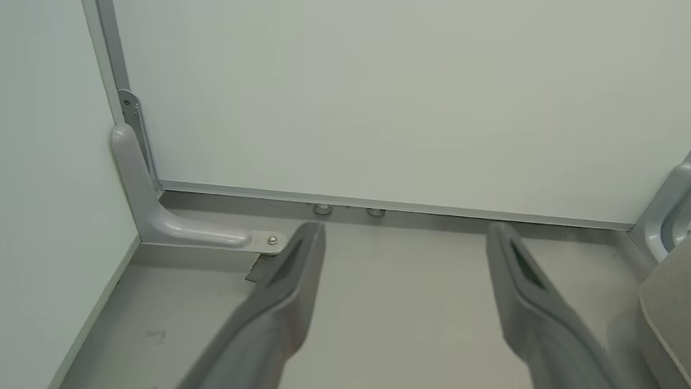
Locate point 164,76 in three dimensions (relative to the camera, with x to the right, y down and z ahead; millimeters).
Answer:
(-260, -170, 612)

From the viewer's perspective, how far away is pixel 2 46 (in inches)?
13.33

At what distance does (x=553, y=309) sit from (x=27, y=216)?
1.481 feet

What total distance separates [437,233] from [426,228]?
0.088 feet

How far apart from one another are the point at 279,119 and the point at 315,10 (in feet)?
0.57

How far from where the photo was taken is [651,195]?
2.398ft

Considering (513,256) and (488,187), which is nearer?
(513,256)

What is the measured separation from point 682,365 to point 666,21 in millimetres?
498

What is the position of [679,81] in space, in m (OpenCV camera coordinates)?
(0.549, -0.190, 0.592)

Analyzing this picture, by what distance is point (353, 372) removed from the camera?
0.56 metres

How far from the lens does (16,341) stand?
0.38 m

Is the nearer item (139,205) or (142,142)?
(139,205)

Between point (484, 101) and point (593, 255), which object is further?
point (593, 255)

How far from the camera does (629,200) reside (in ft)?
2.43

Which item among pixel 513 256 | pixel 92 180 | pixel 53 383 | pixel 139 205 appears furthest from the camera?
pixel 139 205

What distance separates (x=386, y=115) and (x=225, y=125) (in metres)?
0.26

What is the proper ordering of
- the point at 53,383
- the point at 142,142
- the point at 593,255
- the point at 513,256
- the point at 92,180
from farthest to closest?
the point at 593,255 → the point at 142,142 → the point at 92,180 → the point at 53,383 → the point at 513,256

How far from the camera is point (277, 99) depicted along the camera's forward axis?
0.63 m

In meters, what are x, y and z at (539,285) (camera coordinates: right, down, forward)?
(0.041, 0.019, 0.078)

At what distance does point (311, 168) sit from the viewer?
2.314ft

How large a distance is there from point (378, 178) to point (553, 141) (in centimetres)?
31.6

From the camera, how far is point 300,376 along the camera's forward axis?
549mm

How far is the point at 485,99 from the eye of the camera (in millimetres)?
621
